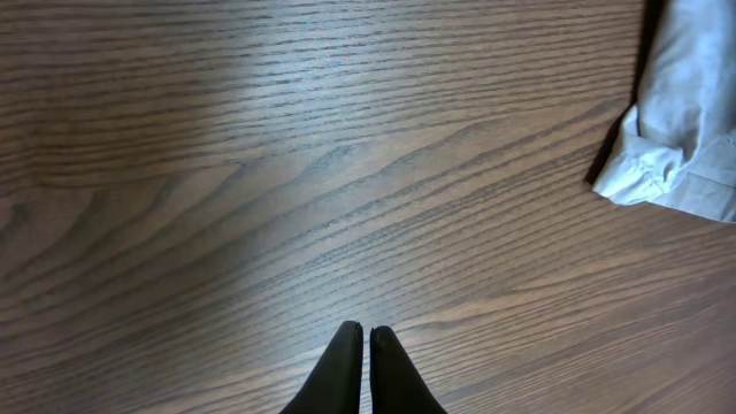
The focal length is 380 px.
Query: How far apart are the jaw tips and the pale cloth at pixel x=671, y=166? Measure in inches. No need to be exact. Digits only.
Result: 10
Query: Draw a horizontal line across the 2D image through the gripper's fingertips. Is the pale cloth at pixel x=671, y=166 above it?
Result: yes
